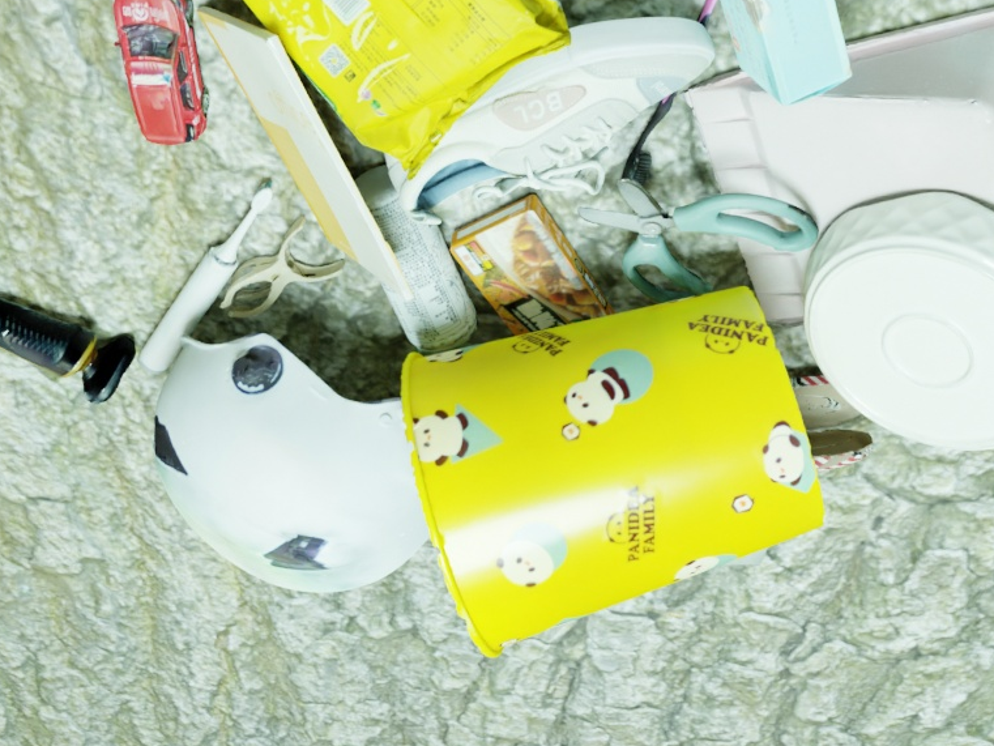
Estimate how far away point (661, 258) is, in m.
0.855
